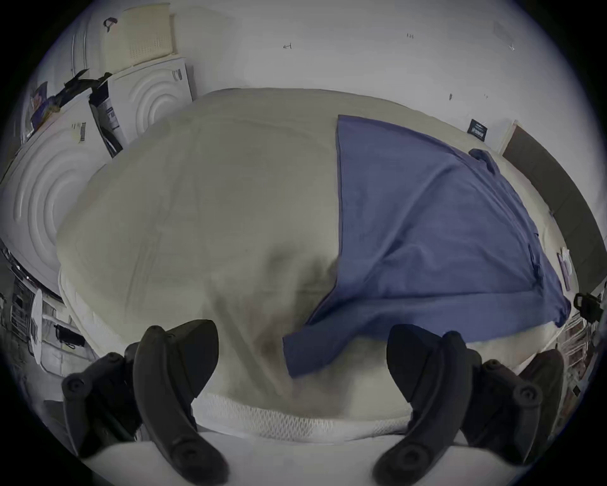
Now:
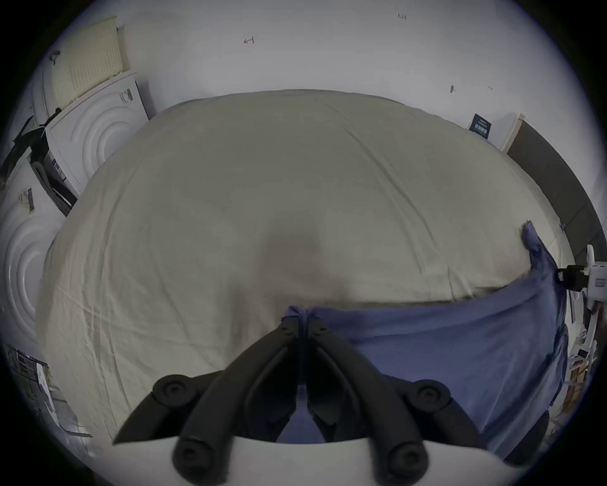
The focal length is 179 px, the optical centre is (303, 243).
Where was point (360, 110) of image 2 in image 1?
[372, 105]
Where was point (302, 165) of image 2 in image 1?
[337, 121]
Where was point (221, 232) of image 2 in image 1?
[297, 135]
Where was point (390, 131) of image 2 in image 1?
[392, 117]
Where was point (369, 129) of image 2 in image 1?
[377, 114]
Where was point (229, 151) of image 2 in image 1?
[290, 112]
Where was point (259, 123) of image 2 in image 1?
[304, 103]
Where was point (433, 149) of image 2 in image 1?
[422, 130]
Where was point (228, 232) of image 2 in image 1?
[302, 135]
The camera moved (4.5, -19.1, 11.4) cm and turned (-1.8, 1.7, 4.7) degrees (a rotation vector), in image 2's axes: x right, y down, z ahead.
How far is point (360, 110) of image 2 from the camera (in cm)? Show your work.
Same point in image 1: (372, 105)
Lens distortion: too large to triangulate
Estimated depth ≈ 39.7 cm
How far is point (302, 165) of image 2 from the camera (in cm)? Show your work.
Same point in image 1: (337, 121)
Lens distortion: too large to triangulate
Estimated depth ≈ 22.1 cm
